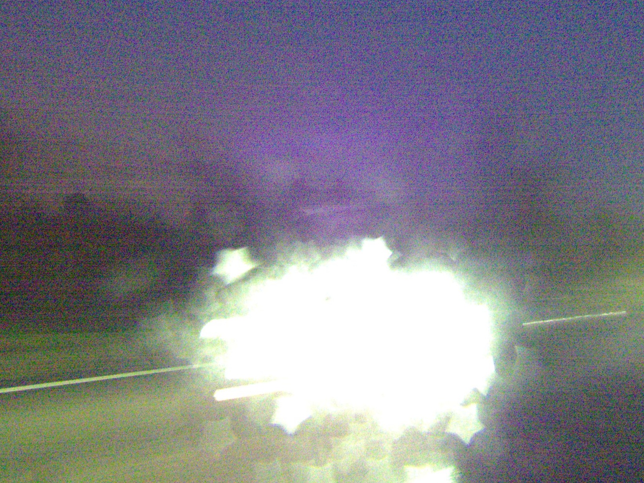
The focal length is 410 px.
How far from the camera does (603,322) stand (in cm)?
501

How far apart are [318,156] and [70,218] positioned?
5.95 m

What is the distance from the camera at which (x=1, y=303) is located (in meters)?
7.47

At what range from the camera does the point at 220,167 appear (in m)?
9.54

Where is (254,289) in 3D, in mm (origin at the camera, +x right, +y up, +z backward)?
(-1568, -1088, -9858)

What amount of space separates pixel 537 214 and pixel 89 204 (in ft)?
44.8

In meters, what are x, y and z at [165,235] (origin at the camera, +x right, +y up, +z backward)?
(-3.46, 0.13, -9.49)

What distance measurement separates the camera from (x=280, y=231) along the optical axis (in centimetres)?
1007

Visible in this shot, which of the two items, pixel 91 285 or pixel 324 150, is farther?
pixel 324 150

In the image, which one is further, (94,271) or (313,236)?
(313,236)

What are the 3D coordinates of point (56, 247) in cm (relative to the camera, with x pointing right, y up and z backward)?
(-522, -11, -858)

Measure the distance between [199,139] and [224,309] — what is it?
4.22 meters

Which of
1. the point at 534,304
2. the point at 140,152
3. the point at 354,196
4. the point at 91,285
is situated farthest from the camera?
the point at 354,196

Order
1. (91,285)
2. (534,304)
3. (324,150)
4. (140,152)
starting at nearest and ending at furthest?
1. (534,304)
2. (91,285)
3. (140,152)
4. (324,150)

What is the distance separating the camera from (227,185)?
9.69m

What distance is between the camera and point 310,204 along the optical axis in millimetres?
10638

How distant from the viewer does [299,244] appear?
30.2ft

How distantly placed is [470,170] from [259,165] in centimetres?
930

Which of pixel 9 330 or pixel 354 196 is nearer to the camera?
pixel 9 330

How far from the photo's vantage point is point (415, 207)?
12884 mm

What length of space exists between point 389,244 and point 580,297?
677cm

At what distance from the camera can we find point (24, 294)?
7.65 metres

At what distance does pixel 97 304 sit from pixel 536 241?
13.8m
